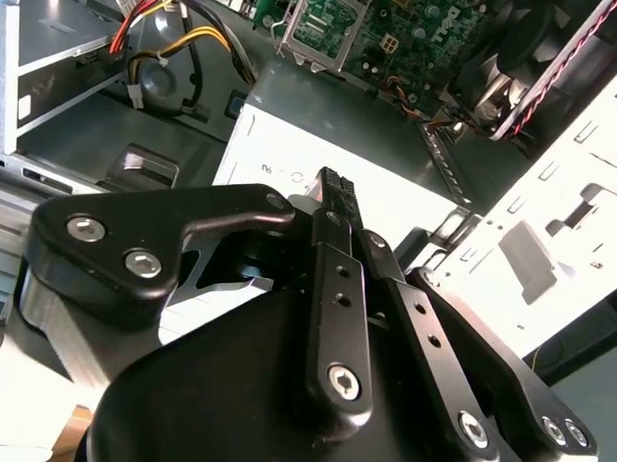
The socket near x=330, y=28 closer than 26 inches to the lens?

yes

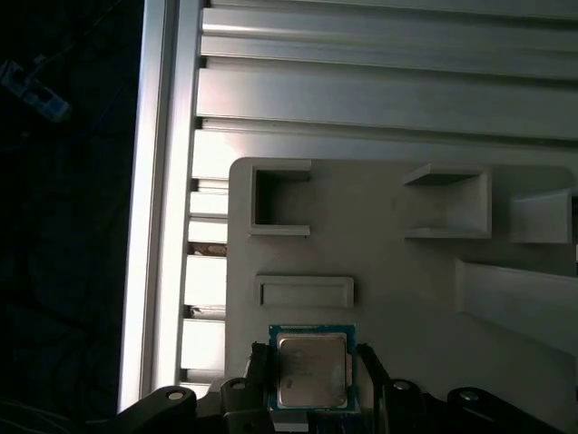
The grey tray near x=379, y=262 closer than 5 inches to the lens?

no

